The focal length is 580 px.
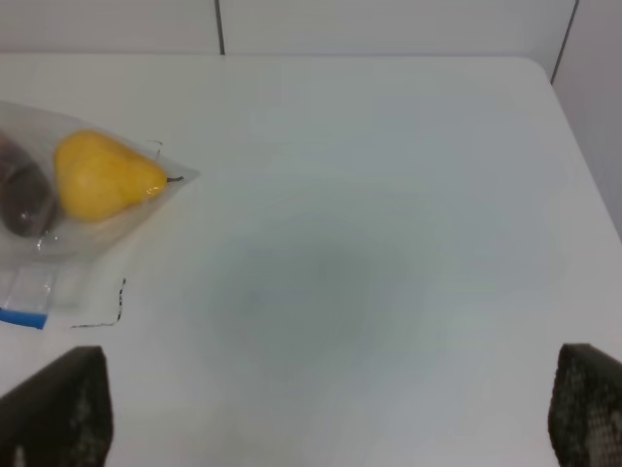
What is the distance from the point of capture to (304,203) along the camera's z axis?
0.543 m

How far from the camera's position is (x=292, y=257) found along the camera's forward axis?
49.8 centimetres

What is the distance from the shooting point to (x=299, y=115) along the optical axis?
636mm

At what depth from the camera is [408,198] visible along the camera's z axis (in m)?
0.545

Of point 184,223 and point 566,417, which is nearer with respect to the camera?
point 566,417

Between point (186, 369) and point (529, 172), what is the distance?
0.368 metres

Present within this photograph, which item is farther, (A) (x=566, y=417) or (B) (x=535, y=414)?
(B) (x=535, y=414)

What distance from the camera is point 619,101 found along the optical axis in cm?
68.5

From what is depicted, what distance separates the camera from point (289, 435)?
1.290ft

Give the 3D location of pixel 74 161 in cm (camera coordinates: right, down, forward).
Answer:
(-19.5, -6.3, 48.9)

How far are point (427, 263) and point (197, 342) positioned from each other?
0.651ft

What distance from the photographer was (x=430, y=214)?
0.531m

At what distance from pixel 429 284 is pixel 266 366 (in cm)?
14.8

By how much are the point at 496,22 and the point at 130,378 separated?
1.810 feet

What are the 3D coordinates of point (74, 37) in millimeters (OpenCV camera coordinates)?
(-284, -242, 715)

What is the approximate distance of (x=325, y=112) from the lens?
639mm

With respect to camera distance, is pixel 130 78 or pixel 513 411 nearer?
pixel 513 411
